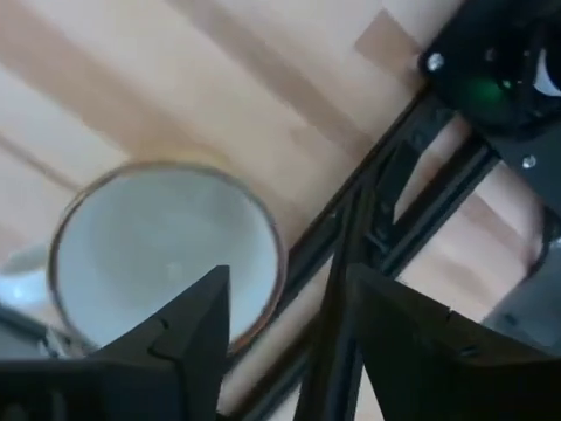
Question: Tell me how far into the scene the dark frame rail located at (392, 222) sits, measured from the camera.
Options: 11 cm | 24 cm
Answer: 24 cm

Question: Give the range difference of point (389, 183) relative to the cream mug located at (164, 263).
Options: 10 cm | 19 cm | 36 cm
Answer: 10 cm

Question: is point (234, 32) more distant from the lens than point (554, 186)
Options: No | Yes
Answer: No

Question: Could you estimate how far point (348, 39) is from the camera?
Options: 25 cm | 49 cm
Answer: 25 cm

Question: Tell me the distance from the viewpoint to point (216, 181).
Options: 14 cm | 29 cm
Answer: 14 cm

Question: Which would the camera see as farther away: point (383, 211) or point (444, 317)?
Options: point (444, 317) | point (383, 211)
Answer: point (383, 211)

